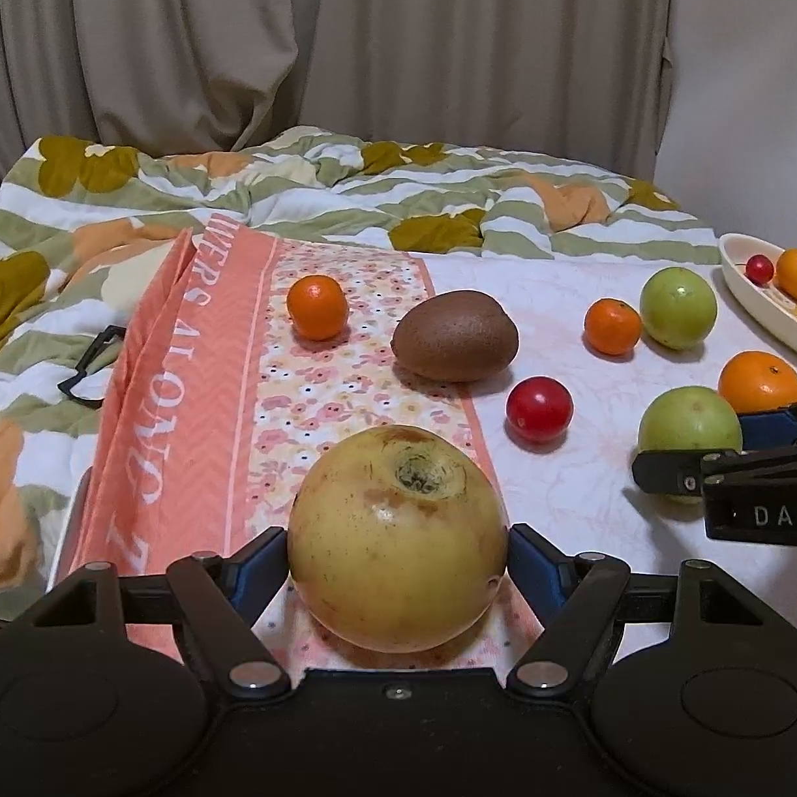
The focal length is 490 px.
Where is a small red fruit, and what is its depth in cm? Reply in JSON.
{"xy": [538, 409], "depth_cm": 21.6}
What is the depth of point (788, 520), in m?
0.104
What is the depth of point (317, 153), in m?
0.997
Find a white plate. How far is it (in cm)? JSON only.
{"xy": [777, 312], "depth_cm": 28.5}
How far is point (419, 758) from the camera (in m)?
0.047
